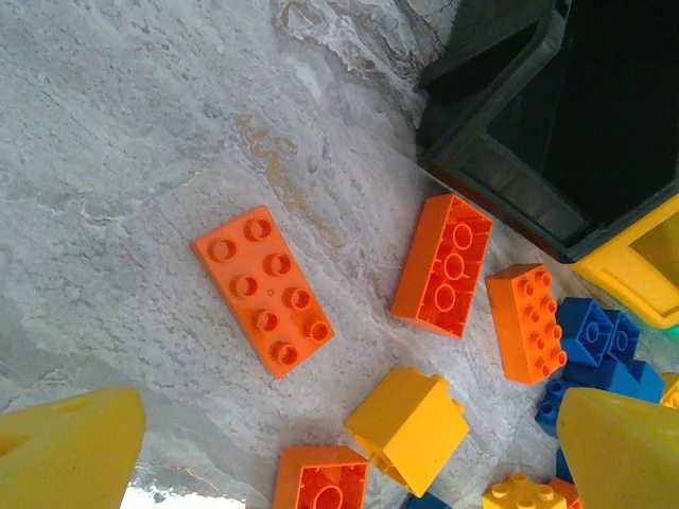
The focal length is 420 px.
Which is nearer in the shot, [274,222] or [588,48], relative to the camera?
[274,222]

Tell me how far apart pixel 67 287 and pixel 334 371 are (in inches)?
4.37

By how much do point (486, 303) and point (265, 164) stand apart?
150 mm

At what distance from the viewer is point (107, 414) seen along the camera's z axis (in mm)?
81

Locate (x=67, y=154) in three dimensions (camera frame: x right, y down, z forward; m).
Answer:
(-0.094, -0.034, 0.139)

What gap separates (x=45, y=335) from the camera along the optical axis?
135 mm

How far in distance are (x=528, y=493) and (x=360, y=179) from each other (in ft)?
0.64

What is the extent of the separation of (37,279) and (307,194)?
10.4 centimetres

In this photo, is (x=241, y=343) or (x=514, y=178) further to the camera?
(x=514, y=178)

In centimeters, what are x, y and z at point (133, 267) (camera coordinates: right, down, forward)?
(-7.6, 0.5, 14.9)

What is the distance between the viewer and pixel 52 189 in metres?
0.14

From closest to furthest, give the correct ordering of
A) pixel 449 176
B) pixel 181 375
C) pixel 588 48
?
pixel 181 375
pixel 449 176
pixel 588 48

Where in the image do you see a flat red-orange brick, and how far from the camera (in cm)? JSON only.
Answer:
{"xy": [265, 288], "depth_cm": 16.5}

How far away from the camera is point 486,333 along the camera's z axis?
24.2 cm

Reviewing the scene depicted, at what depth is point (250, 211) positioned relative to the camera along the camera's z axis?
0.533 feet

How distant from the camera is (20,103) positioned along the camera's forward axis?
0.437 ft

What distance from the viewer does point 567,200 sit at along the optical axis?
21.4 centimetres

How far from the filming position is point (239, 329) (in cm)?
16.8
